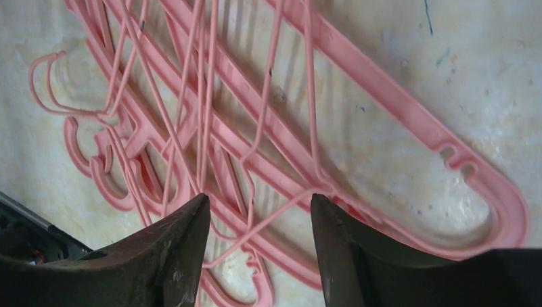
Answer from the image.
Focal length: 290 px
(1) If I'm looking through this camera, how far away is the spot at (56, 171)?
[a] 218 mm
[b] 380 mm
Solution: [b]
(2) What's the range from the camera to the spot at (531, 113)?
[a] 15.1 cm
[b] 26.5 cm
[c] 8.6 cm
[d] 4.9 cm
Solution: [a]
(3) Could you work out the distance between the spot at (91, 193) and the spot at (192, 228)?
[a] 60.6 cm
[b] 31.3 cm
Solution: [b]
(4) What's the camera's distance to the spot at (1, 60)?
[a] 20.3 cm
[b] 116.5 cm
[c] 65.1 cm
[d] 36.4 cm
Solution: [d]
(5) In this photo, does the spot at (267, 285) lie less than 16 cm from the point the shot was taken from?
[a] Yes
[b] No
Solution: [b]
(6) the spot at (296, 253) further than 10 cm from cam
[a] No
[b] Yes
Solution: [b]
